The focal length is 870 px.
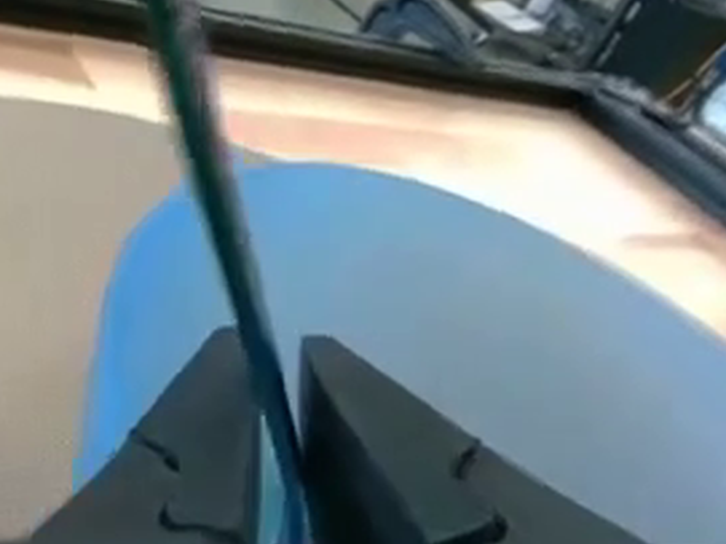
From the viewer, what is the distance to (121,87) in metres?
0.354

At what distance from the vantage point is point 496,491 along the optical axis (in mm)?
71

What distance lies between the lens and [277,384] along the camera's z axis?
0.091 meters

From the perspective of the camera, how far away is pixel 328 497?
88 mm

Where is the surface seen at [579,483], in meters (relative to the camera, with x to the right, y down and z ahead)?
(0.047, 0.047, 0.208)

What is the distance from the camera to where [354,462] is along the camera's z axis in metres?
0.080

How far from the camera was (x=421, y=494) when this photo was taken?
0.227 ft

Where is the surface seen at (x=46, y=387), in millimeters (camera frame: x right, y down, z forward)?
(-77, 28, 203)

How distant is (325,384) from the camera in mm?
90

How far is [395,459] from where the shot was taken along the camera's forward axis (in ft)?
0.245

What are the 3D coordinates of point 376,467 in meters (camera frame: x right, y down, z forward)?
(0.001, 0.016, 0.074)

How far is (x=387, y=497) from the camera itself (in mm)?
71
